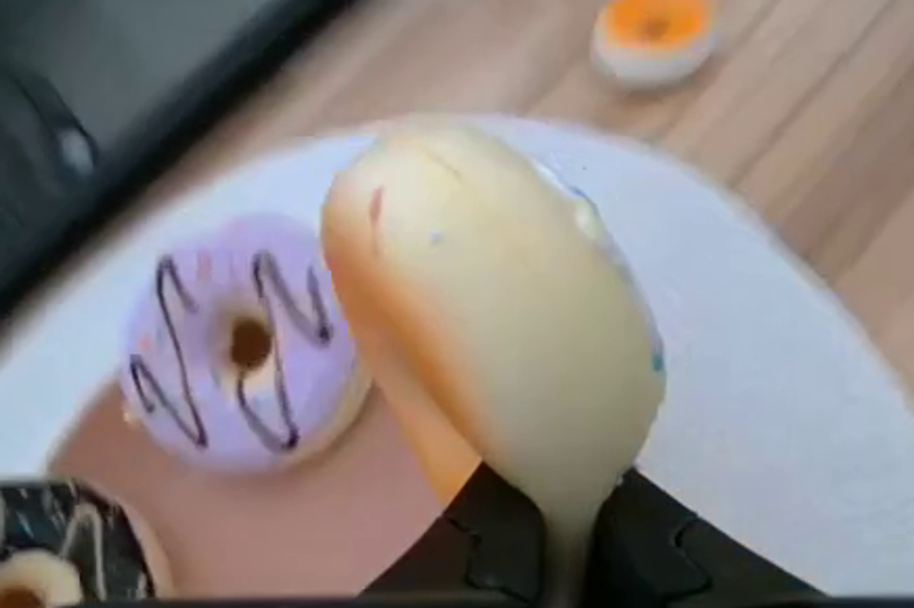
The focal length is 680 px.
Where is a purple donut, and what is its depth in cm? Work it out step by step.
Pixel: (248, 357)
Edges: (195, 242), (273, 470)
Size in pixels = sqrt((273 - 195)^2 + (470 - 242)^2) = 241 px
Real size ≈ 7.6 cm
Depth = focal length * real size / size in pixels = 680 * 7.6 / 241 = 21.4 cm
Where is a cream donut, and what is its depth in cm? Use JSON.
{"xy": [504, 328], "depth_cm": 8.8}
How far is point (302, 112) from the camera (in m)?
0.329
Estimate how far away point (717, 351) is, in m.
0.218
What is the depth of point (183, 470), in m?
0.240
